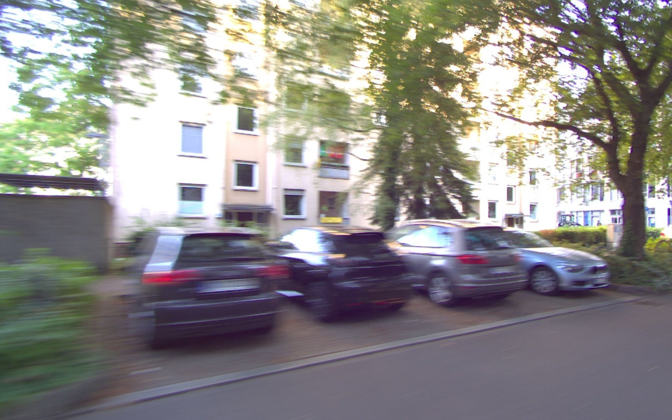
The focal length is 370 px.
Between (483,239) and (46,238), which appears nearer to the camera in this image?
(483,239)

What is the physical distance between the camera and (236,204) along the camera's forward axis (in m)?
18.6

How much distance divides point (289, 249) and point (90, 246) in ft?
21.3

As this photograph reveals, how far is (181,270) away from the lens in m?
4.24

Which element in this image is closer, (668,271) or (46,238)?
(46,238)

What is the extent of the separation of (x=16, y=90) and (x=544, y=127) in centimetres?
1343

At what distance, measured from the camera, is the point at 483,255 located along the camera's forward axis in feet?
22.0

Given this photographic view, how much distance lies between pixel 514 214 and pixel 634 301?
2492 centimetres

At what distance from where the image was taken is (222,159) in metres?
18.9

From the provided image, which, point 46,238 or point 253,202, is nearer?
point 46,238

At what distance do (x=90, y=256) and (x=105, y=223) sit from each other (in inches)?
31.3

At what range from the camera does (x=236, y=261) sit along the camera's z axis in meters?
4.55

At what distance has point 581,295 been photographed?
7612mm

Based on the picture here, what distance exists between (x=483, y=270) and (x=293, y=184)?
48.7 feet

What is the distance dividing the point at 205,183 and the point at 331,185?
6.85 metres

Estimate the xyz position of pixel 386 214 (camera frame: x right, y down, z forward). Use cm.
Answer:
(209, 17, 1534)

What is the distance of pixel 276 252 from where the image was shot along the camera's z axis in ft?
15.6

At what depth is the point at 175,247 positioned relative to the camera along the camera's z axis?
4.15 meters

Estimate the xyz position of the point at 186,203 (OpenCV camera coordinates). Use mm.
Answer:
(-7078, -294, 17944)

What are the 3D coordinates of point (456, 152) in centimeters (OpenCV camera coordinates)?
(613, -284, 1887)

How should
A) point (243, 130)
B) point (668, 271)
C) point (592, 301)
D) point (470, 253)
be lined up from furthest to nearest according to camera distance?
point (243, 130)
point (668, 271)
point (592, 301)
point (470, 253)

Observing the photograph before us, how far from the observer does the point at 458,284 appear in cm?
656

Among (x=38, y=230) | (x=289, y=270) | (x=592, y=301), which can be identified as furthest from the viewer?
(x=38, y=230)
